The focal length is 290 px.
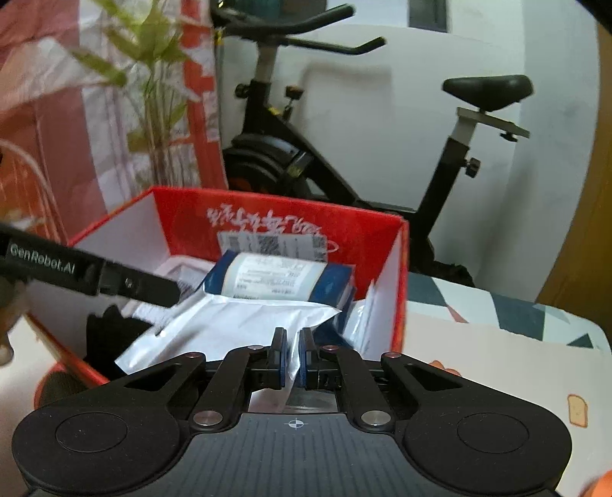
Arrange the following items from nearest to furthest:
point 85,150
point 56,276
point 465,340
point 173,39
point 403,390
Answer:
1. point 403,390
2. point 56,276
3. point 465,340
4. point 85,150
5. point 173,39

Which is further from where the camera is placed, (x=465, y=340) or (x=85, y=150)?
(x=85, y=150)

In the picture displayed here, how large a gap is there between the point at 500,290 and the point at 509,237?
0.170 m

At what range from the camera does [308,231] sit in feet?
0.914

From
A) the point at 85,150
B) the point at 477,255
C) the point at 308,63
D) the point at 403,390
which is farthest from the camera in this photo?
the point at 477,255

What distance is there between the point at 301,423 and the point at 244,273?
20.9 cm

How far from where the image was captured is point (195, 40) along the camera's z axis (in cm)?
52.2

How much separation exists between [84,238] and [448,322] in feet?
1.383

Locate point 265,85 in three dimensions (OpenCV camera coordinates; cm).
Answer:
(-8.4, -52.4, 70.8)

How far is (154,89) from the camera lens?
0.498 m

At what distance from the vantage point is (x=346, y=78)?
0.836 meters

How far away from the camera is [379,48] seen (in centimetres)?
72.5

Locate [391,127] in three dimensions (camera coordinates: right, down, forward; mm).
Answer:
(336, -479, 865)

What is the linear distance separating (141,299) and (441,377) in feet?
0.510

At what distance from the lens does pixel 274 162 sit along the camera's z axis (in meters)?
0.818

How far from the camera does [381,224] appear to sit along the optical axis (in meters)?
0.250

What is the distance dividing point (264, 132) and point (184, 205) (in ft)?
1.932

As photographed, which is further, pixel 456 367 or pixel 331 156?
pixel 331 156

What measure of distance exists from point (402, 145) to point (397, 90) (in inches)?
7.96

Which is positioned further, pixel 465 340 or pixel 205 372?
pixel 465 340

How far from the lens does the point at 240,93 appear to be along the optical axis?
746 mm

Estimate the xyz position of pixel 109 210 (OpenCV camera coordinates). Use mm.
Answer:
(-399, -121, 517)

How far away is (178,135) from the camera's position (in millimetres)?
616
